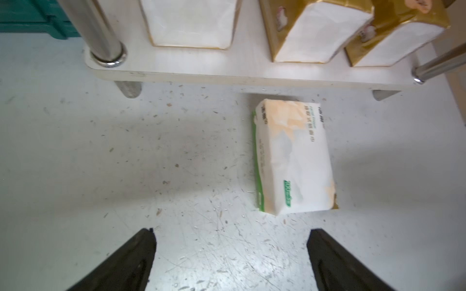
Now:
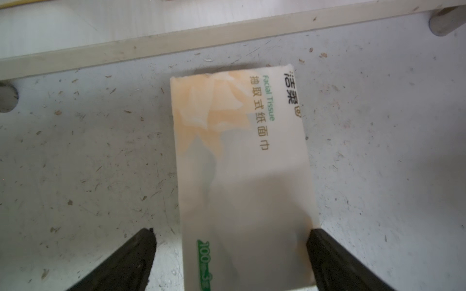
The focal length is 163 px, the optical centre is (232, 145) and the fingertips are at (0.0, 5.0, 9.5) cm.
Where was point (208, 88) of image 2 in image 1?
[286, 107]
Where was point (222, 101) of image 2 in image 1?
[294, 115]
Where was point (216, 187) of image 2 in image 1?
[292, 155]
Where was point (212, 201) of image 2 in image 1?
[291, 162]
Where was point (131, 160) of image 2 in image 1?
[217, 143]
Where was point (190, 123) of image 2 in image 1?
[278, 123]
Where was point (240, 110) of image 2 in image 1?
[301, 121]
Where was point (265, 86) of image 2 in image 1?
[311, 111]
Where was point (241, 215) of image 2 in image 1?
[302, 170]
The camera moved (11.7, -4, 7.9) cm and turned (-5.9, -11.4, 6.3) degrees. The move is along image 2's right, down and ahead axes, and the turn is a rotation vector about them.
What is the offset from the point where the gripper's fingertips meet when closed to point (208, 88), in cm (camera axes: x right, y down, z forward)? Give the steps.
Match in image 1: (286, 107)
Lens distortion: small
With the camera's turn undone = (286, 107) rotated by (5.9, 11.4, -6.3) degrees = (321, 76)
Disparity in x = 321 − 208 = 113 px
Pixels from centre = 321 − 232 = 89 px
Depth = (focal length × move right − pixels from centre × move ahead) ÷ disparity = (163 × 11.7 − 89 × 7.9) ÷ 113 = (1907.1 − 703.1) ÷ 113 = 1204 ÷ 113 = 10.7 cm
Right of the camera ≈ -1.6 cm
Down from the camera ≈ -3.5 cm
Offset = (right, down, depth) − fingertips = (-1.6, -3.5, 10.7) − (0.0, 5.0, 9.5) = (-1.6, -8.5, 1.2) cm
If I closed now, would that point be between the fingertips? no
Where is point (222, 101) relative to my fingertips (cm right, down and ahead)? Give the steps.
Match in image 1: (294, 115)
Lens distortion: small
With the camera's turn undone = (294, 115) rotated by (5.9, 11.4, -6.3) degrees = (332, 84)
Disparity in x = 332 − 222 = 110 px
Pixels from centre = 332 − 232 = 100 px
Depth = (focal length × move right − pixels from centre × move ahead) ÷ disparity = (163 × 11.7 − 100 × 7.9) ÷ 110 = (1907.1 − 790) ÷ 110 = 1117.1 ÷ 110 = 10.2 cm
Right of the camera ≈ -0.6 cm
Down from the camera ≈ -2.5 cm
Offset = (right, down, depth) − fingertips = (-0.6, -2.5, 10.2) − (0.0, 5.0, 9.5) = (-0.6, -7.5, 0.7) cm
If I closed now, would that point be between the fingertips? no
